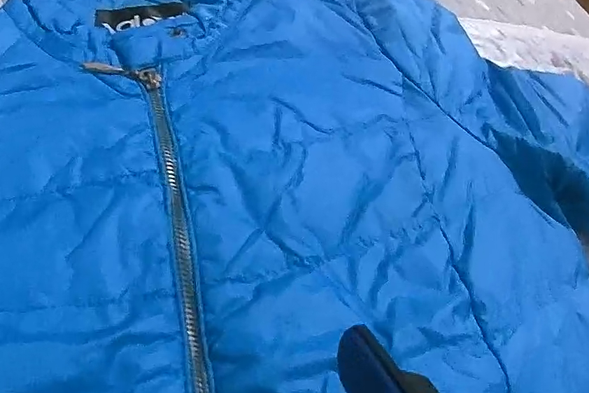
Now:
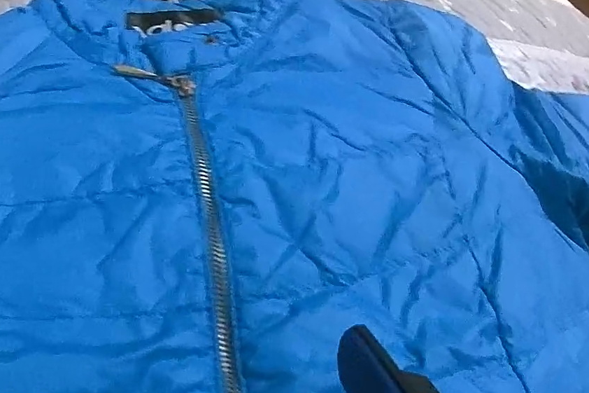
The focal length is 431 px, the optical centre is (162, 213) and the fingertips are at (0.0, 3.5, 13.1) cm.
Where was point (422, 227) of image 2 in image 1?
[390, 207]
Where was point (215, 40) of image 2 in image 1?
[181, 32]
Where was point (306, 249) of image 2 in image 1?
[271, 233]
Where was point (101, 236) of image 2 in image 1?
[70, 228]
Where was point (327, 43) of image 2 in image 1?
[293, 30]
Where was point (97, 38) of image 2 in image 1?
[67, 37]
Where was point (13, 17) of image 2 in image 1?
out of view
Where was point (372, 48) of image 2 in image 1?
[339, 33]
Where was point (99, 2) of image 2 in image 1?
[69, 1]
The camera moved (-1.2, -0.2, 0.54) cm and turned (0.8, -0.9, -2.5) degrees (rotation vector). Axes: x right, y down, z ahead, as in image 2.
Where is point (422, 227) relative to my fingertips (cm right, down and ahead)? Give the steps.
In image 1: (390, 207)
Lens distortion: too large to triangulate
Depth by eye ≈ 18.1 cm
Right of the camera ≈ 12.6 cm
Down from the camera ≈ 0.7 cm
Offset = (right, down, depth) - fingertips = (12.6, 0.7, 18.1) - (0.0, 3.5, 13.1) = (12.6, -2.8, 5.0) cm
If I closed now, would that point be between the fingertips? no
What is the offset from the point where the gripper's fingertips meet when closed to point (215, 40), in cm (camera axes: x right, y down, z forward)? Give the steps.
In image 1: (181, 32)
Lens distortion: small
Without the rotation = (181, 32) rotated by (-0.8, 0.9, 2.5) degrees = (195, 40)
Disparity in x = 195 - 215 = -20 px
Pixels from centre = 195 - 162 = 33 px
Depth = (focal length · move right - pixels from centre · move ahead) / disparity = (431 · (-1.2) - 33 · 0.54) / (-20) = (-517.2 - 17.82) / (-20) = -535.02 / (-20) = 26.8 cm
Right of the camera ≈ 3.5 cm
Down from the camera ≈ -11.5 cm
Offset = (right, down, depth) - fingertips = (3.5, -11.5, 26.8) - (0.0, 3.5, 13.1) = (3.5, -15.0, 13.7) cm
If I closed now, would that point be between the fingertips? no
